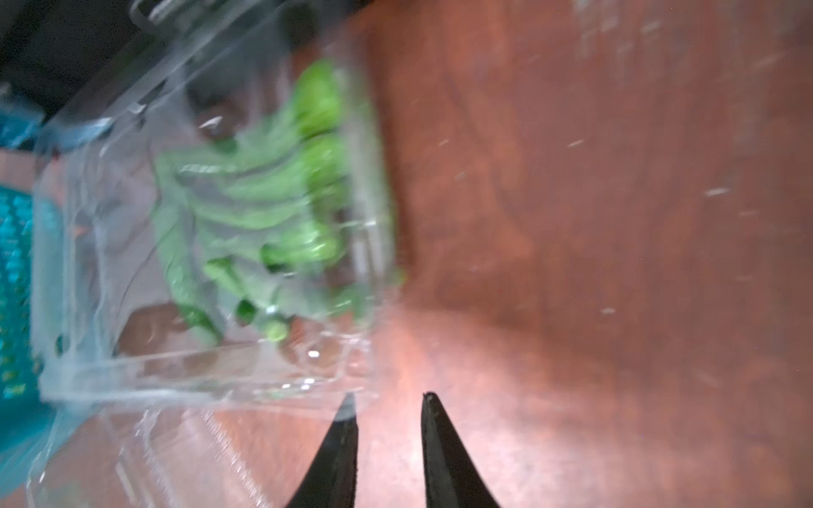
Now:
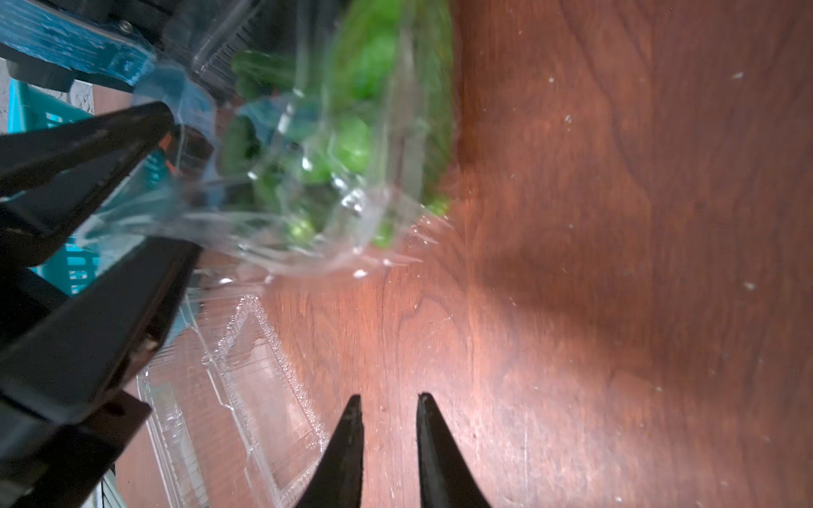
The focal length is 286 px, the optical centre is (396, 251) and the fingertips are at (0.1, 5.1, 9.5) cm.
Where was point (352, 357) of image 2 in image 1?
[290, 416]
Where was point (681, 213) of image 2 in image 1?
[554, 253]
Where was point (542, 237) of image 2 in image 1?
[453, 278]
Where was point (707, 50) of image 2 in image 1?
[552, 123]
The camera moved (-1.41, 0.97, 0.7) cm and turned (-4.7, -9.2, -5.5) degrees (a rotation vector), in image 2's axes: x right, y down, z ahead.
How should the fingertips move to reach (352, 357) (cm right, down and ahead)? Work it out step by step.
In image 1: (290, 416)
Lens distortion: small
With the camera's turn undone = (290, 416) rotated by (4.7, 9.2, 5.5) degrees = (330, 372)
Disparity in x = 330 − 352 = -22 px
Pixels from centre = 330 − 396 = -66 px
Depth = (focal length × move right − pixels from centre × move ahead) / disparity = (286 × (-1.41) − (-66) × 0.7) / (-22) = (-403.26 − (-46.2)) / (-22) = -357.06 / (-22) = 16.2 cm
Right of the camera ≈ -2.5 cm
Down from the camera ≈ 5.6 cm
From the fingertips = (right, down, depth) − fingertips = (-2.5, 5.6, 16.2) − (0.1, 5.1, 9.5) = (-2.6, 0.5, 6.7) cm
Would closing now pinch that exact spot? no
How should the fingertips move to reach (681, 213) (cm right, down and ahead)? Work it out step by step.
In image 1: (554, 253)
Lens distortion: small
With the camera's turn undone = (554, 253) rotated by (4.7, 9.2, 5.5) degrees = (621, 248)
Disparity in x = 621 − 681 = -60 px
Pixels from centre = 621 − 396 = 225 px
Depth = (focal length × move right − pixels from centre × move ahead) / disparity = (286 × (-1.41) − 225 × 0.7) / (-60) = (-403.26 − 157.5) / (-60) = -560.76 / (-60) = 9.3 cm
Right of the camera = (x − centre x) × depth / focal length = (681 − 396) × 9.3 / 286 = 9.3 cm
Down from the camera = (y − centre y) × depth / focal length = (213 − 251) × 9.3 / 286 = -1.2 cm
From the fingertips = (right, down, depth) − fingertips = (9.3, -1.2, 9.3) − (0.1, 5.1, 9.5) = (9.2, -6.3, -0.2) cm
Would closing now pinch that exact spot? no
